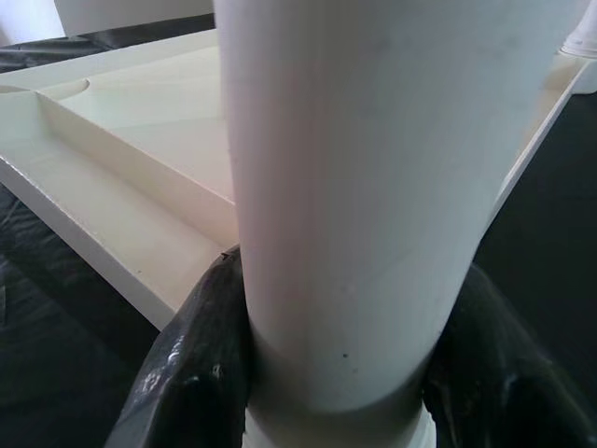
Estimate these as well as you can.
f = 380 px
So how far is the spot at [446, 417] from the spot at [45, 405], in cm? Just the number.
14.4
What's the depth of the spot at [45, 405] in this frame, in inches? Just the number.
5.4
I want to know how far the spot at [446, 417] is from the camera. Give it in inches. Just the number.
2.4
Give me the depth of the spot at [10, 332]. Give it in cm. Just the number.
15.9
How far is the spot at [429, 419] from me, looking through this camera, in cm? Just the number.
7.1
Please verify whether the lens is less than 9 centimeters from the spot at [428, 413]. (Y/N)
Y
